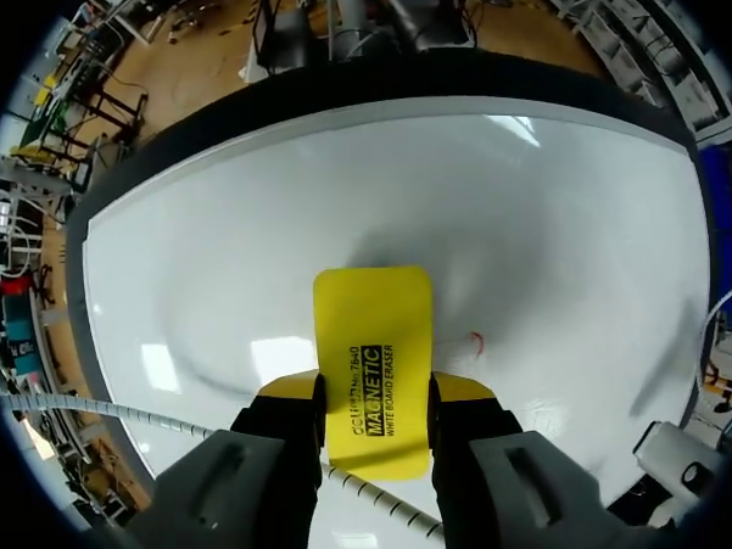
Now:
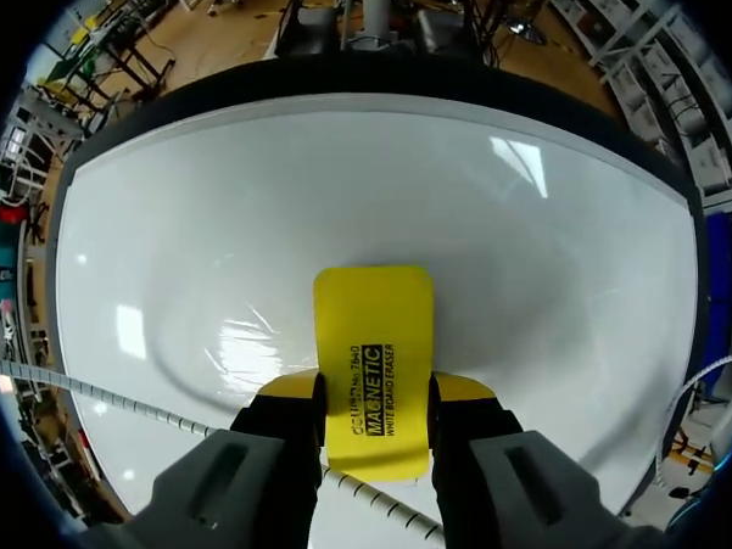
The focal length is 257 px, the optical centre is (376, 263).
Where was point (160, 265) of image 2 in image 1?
[262, 304]
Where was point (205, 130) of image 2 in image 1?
[276, 146]
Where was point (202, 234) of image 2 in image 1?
[318, 259]
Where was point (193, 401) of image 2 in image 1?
hidden
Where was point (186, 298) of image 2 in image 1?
[312, 331]
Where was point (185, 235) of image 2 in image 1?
[293, 264]
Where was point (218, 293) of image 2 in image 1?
hidden
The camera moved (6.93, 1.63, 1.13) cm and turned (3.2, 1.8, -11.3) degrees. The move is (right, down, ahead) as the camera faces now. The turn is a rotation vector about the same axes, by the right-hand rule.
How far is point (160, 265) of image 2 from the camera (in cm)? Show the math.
Same point in image 1: (262, 304)
Lens distortion: too large to triangulate
Depth by eye ≈ 12.8 cm
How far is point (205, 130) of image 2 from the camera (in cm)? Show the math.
Same point in image 1: (276, 146)
Lens distortion: too large to triangulate
Depth by eye ≈ 13.5 cm
